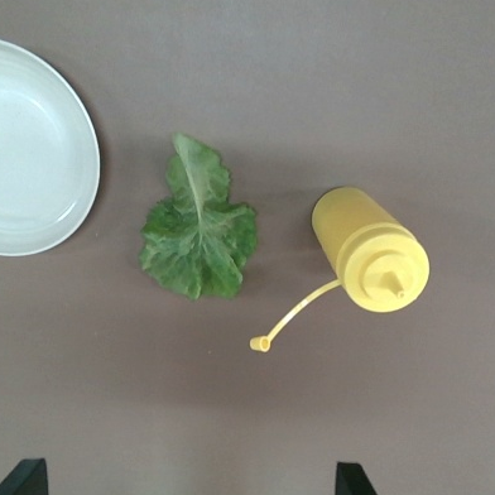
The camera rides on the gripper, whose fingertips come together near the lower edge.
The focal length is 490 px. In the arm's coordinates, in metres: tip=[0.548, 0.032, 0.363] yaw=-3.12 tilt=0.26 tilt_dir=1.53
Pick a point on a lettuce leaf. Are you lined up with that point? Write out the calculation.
Lettuce leaf: at (198, 236)
Where the gripper would land: (219, 226)
Gap right in the image: about -0.021 m
Gap up in the image: about -0.011 m
Image right, in the arm's axes = (cos(yaw), sin(yaw)) = (cos(-3.12), sin(-3.12)) = (-1.000, -0.022)
Image up, in the arm's axes = (-sin(yaw), cos(yaw)) = (0.022, -1.000)
Move = gap right * image right + gap up * image up = -0.021 * (-1.000, -0.022) + (-0.011) * (0.022, -1.000) = (0.021, 0.011) m
Target = tip + move = (0.548, 0.032) + (0.021, 0.011) = (0.569, 0.043) m
Length of the move = sqrt(0.021^2 + 0.011^2) = 0.024 m
Lined up (within 0.02 m)? 0.024 >= 0.02, so no
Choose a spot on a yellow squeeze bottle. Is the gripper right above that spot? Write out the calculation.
Yellow squeeze bottle: at (379, 262)
Where the gripper would land: (219, 226)
Gap right in the image: about 0.114 m
Gap up in the image: about 0.012 m, after correcting for the viewing angle (in raw pixels, the point is below the landing spot)
Image right, in the arm's axes = (cos(yaw), sin(yaw)) = (cos(-3.12), sin(-3.12)) = (-1.000, -0.022)
Image up, in the arm's axes = (-sin(yaw), cos(yaw)) = (0.022, -1.000)
Move = gap right * image right + gap up * image up = 0.114 * (-1.000, -0.022) + 0.012 * (0.022, -1.000) = (-0.114, -0.015) m
Target = tip + move = (0.548, 0.032) + (-0.114, -0.015) = (0.434, 0.017) m
Length of the move = sqrt((-0.114)^2 + (-0.015)^2) = 0.115 m
Lined up (within 0.02 m)? 0.115 >= 0.02, so no
